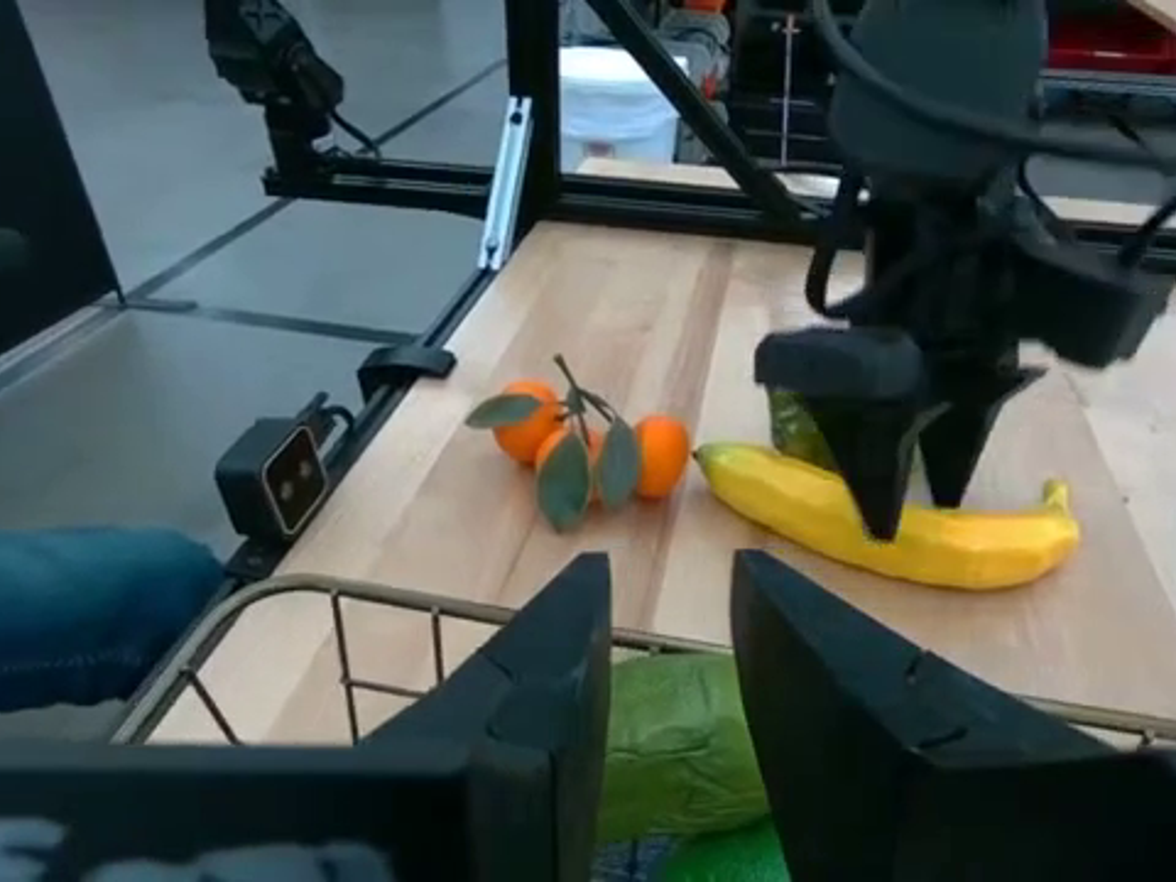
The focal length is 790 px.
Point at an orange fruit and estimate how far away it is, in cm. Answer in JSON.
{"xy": [662, 432], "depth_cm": 40.9}
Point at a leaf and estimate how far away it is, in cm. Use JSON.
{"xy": [564, 488], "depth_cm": 39.4}
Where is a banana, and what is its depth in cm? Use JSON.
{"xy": [961, 550], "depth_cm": 35.8}
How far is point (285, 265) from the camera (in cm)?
253.1
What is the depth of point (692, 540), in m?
0.40
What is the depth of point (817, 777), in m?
0.07
